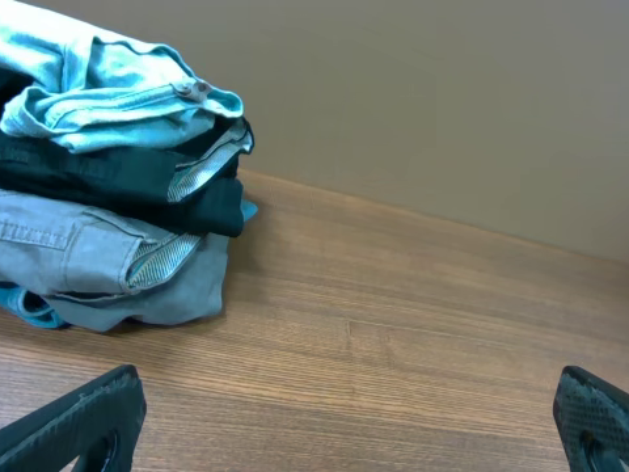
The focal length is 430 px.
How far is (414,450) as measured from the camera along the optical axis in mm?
288

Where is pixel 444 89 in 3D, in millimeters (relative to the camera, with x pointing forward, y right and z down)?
(542, 171, -191)

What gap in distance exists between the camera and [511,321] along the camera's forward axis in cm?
45.4

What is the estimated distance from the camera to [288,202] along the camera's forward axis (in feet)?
1.82

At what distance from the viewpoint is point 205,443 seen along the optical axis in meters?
0.26

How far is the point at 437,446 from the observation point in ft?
0.97

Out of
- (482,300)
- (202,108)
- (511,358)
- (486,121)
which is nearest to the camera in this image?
(202,108)

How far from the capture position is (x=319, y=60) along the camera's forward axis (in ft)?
1.74

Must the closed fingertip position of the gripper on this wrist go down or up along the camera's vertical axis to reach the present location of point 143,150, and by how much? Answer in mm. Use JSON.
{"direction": "up", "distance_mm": 94}

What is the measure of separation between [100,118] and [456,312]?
1.199ft

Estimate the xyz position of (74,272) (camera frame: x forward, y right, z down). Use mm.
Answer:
(260, -139, 21)

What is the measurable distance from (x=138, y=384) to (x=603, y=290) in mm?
667

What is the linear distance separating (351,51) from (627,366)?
19.08 inches

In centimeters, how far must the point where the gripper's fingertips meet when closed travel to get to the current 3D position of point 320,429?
21.4

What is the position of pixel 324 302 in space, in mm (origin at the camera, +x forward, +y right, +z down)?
(403, 10, 62)

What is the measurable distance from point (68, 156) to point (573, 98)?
58.4cm

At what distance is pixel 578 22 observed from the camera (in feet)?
1.62

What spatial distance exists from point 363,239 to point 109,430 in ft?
1.48

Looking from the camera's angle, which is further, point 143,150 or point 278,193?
point 278,193

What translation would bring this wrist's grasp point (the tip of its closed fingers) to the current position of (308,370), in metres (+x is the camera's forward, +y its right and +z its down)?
(0.233, -0.012, 0.069)

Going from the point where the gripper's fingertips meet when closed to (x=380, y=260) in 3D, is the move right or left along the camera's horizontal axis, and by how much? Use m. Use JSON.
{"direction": "right", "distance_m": 0.070}

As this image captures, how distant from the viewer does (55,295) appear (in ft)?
0.90

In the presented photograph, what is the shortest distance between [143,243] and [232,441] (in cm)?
13.7

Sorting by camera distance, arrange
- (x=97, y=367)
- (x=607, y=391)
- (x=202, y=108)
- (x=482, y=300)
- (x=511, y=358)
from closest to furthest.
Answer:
1. (x=607, y=391)
2. (x=97, y=367)
3. (x=202, y=108)
4. (x=511, y=358)
5. (x=482, y=300)

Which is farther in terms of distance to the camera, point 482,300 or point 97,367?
point 482,300

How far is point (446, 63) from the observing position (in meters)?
0.53
